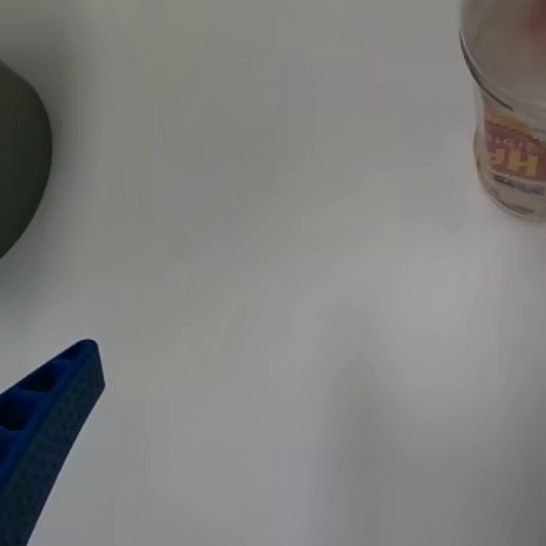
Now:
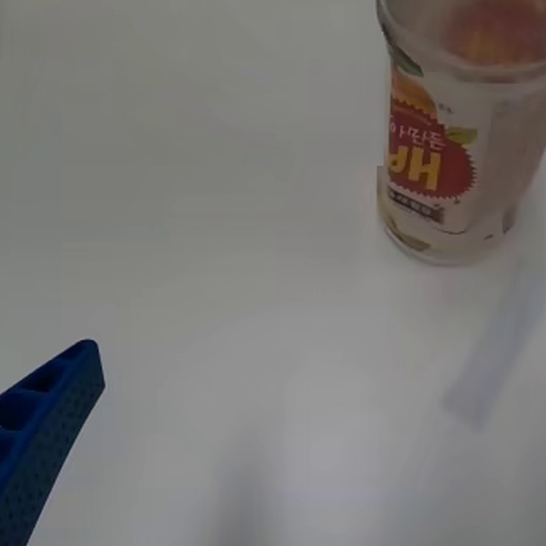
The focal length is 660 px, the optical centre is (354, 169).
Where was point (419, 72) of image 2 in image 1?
[510, 109]
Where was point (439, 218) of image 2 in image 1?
[541, 193]
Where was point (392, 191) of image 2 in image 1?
[493, 174]
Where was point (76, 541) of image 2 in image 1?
[275, 489]
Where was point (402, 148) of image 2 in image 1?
[500, 150]
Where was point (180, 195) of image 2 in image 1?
[296, 186]
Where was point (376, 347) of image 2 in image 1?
[495, 304]
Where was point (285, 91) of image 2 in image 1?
[372, 67]
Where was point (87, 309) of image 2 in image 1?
[240, 300]
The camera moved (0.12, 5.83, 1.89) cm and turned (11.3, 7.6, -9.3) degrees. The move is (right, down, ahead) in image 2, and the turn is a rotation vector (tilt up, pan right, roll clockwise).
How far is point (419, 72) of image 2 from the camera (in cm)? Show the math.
Same point in image 1: (510, 109)
Lens distortion: small
With the camera's turn undone = (510, 109) rotated by (-11.3, -7.6, 9.3) degrees = (417, 258)
Shift in y = 258 - 72 = 186 px
Pixels from centre = 258 - 169 = 89 px
Depth = (focal length · move down - pixels from centre · move ahead) / shift = (660 · 5.83 - 89 · 1.89) / 186 = (3847.8 - 168.21) / 186 = 3679.59 / 186 = 19.8 cm
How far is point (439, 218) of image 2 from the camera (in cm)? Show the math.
Same point in image 1: (541, 193)
Lens distortion: small
With the camera's turn undone = (541, 193) rotated by (-11.3, -7.6, 9.3) degrees = (437, 346)
Shift in y = 346 - 218 = 128 px
Pixels from centre = 346 - 169 = 177 px
Depth = (focal length · move down - pixels from centre · move ahead) / shift = (660 · 5.83 - 177 · 1.89) / 128 = (3847.8 - 334.53) / 128 = 3513.27 / 128 = 27.4 cm
